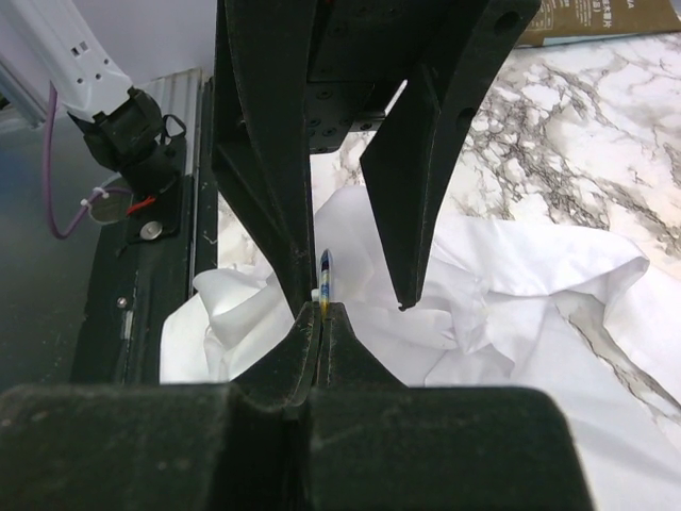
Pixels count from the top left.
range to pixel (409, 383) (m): 0.349
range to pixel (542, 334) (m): 0.360
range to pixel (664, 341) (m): 0.345
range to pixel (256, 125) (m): 0.119
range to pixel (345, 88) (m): 0.155
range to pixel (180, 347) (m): 0.425
